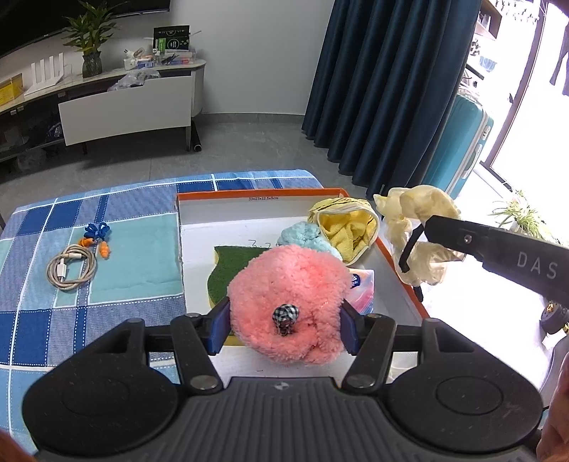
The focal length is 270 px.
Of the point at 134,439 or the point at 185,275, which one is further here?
the point at 185,275

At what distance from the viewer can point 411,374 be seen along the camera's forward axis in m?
0.060

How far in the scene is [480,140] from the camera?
0.848m

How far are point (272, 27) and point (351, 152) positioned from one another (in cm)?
75.2

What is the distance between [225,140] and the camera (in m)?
1.168

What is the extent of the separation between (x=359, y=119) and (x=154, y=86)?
0.786 metres

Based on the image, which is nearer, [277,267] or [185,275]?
[277,267]

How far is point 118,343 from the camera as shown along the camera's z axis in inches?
2.96

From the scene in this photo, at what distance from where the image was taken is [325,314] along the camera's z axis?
0.125m

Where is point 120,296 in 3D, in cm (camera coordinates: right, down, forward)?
(-15.7, 4.8, 21.1)

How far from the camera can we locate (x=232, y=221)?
30.4cm

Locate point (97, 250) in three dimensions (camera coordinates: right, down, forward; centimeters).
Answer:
(-20.9, 0.5, 23.8)

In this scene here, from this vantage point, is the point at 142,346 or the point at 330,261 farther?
the point at 330,261

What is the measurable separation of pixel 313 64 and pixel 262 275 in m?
1.456

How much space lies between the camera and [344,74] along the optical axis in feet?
3.277

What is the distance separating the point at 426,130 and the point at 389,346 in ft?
2.790

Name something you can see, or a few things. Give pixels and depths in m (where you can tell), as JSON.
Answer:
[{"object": "coiled white cable", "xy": [71, 268]}, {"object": "dark blue curtain", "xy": [384, 89], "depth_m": 0.840}, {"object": "tissue pack", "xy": [362, 288], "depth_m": 0.211}, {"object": "teal suitcase", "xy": [462, 145], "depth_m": 0.870}, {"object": "TV cabinet", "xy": [124, 106], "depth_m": 0.719}, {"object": "yellow towel", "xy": [350, 227], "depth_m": 0.267}]

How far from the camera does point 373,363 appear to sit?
69mm
